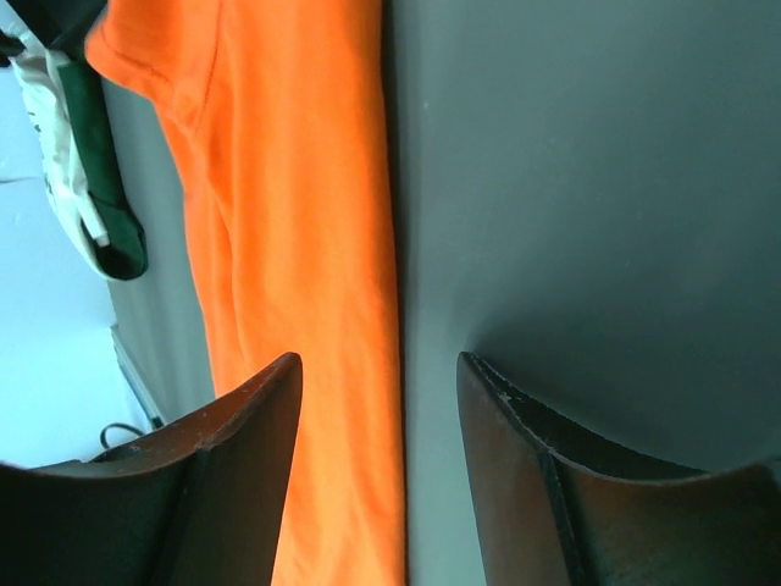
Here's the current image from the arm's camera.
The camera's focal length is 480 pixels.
(1) Could you check if the dark green garment seen at (123,261) is to the left or right of the orange t-shirt seen at (264,90) in this image?
Solution: left
(2) To reach the orange t-shirt seen at (264,90) in this image, which way should the dark green garment seen at (123,261) go vertically?
Solution: up
(3) Is 50 centimetres of forward travel enough to carry the fingertips beyond the point where they line up with the dark green garment seen at (123,261)? Reply YES or NO.
Solution: YES
(4) Is the orange t-shirt seen at (264,90) at a smaller or larger distance from the camera than the dark green garment seen at (123,261)? Say closer or farther.
Solution: closer
